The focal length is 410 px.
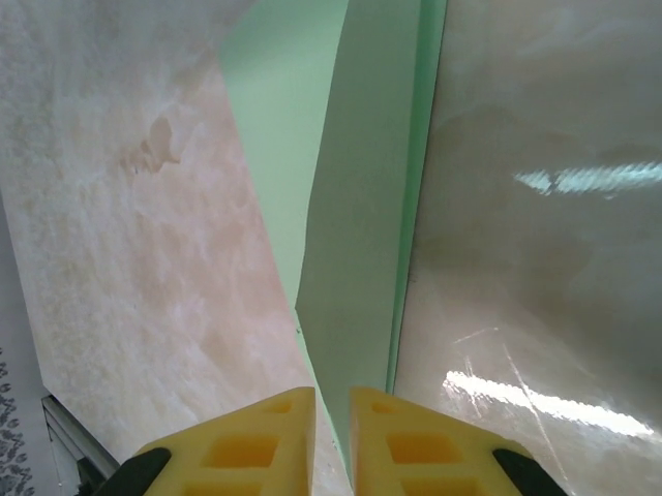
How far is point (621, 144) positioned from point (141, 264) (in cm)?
26.4

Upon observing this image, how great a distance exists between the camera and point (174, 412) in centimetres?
27.5

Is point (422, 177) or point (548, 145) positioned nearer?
point (548, 145)

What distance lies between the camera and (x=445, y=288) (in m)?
0.120

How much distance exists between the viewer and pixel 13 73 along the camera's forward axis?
0.399 m

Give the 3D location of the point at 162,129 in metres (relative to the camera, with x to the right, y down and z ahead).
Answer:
(-0.090, -0.066, 0.216)

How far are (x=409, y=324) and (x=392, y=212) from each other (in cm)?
3.9

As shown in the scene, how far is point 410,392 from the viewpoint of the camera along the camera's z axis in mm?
135

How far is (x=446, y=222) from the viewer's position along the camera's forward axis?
0.379ft

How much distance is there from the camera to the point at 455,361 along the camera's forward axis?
0.398 feet

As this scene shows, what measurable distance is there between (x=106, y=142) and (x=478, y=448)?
292mm

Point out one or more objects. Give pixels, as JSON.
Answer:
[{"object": "plane", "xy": [352, 207]}]

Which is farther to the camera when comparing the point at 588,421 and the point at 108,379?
the point at 108,379

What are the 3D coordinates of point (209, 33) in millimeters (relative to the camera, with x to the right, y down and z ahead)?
(-53, -95, 174)

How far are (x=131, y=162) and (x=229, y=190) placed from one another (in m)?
0.105

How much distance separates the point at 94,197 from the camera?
1.007 feet

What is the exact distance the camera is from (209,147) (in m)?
0.189

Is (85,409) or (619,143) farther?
(85,409)
